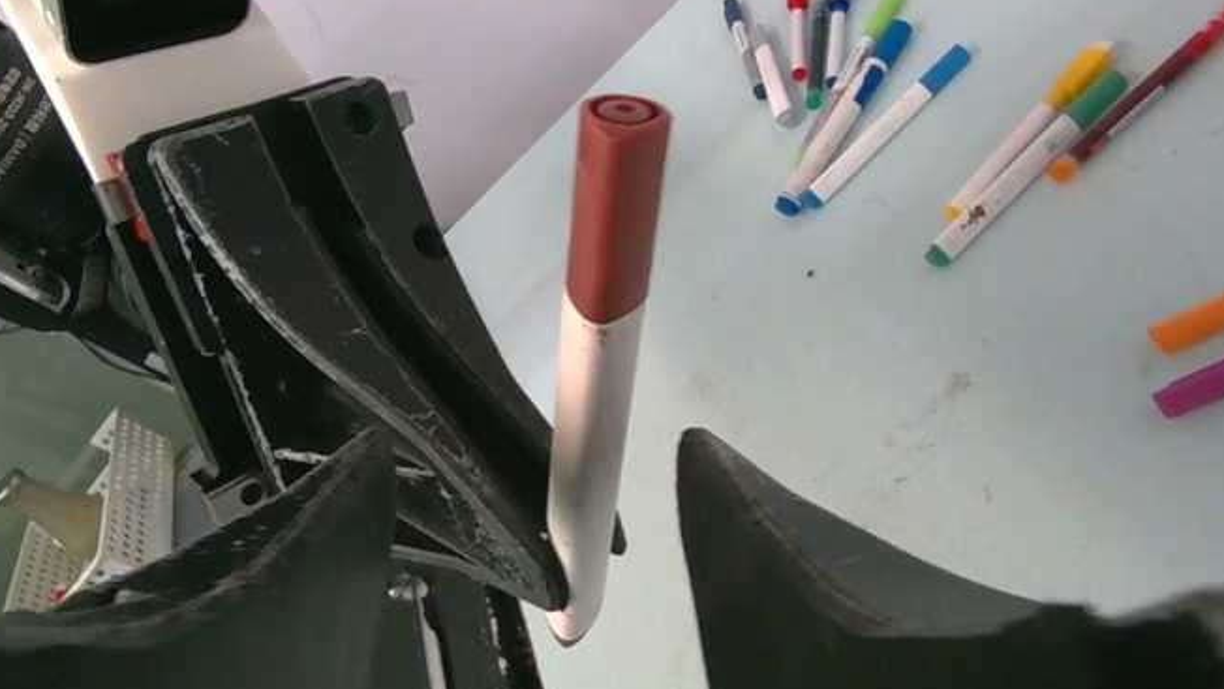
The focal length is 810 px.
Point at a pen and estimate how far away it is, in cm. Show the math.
Position in the image: (1031, 162)
Opposite edges: (930, 261), (1122, 73)
Apparent size = √((1122 − 930)² + (261 − 73)²) = 269 px
Physical size ≈ 12.4 cm
Distance from the camera = focal length × physical size ÷ apparent size = 810 × 12.4 ÷ 269 = 37.3 cm
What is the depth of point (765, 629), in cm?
8.3
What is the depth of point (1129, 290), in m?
0.339
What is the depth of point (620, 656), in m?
0.421
